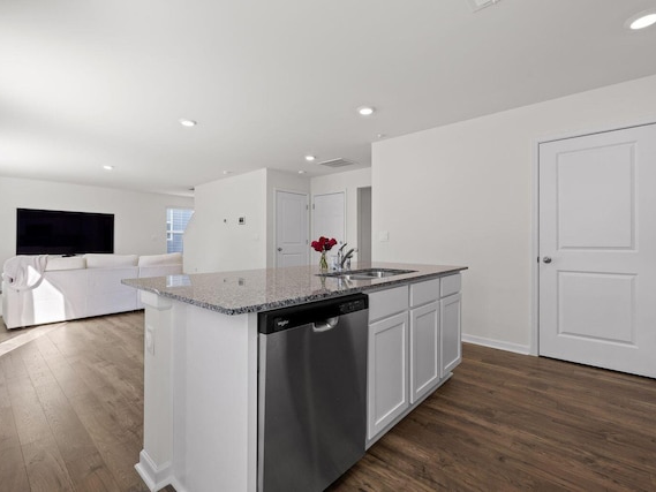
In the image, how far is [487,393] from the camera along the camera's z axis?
2317 millimetres

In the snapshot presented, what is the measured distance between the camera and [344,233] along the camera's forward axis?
607 cm

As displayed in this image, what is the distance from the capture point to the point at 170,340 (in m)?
1.38

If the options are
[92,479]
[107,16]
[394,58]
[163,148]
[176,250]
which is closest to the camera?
[92,479]

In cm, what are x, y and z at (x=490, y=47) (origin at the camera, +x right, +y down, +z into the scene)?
(111, -136, 225)

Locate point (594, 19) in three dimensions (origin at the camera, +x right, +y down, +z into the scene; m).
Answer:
(1.59, -1.35, 1.96)

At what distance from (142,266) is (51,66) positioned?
3.01 metres

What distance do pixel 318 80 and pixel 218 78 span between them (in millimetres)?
821

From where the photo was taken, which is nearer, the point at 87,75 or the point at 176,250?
the point at 87,75

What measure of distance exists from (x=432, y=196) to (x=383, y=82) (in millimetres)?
1490

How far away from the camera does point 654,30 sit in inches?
81.4

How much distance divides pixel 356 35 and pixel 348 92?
2.67ft

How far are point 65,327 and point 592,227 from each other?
576 cm

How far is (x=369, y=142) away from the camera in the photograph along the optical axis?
433 cm

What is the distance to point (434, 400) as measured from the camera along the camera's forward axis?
221 cm

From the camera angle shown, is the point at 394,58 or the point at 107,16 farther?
the point at 394,58

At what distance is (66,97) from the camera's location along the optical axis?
9.71 feet

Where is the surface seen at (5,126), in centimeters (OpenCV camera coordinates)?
(-373, -139, 374)

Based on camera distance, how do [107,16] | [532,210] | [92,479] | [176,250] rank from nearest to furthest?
[92,479] → [107,16] → [532,210] → [176,250]

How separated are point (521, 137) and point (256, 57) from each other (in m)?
2.55

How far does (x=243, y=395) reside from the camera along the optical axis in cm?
110

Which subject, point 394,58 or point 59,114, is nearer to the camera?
point 394,58

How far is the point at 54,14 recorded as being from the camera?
1890 millimetres
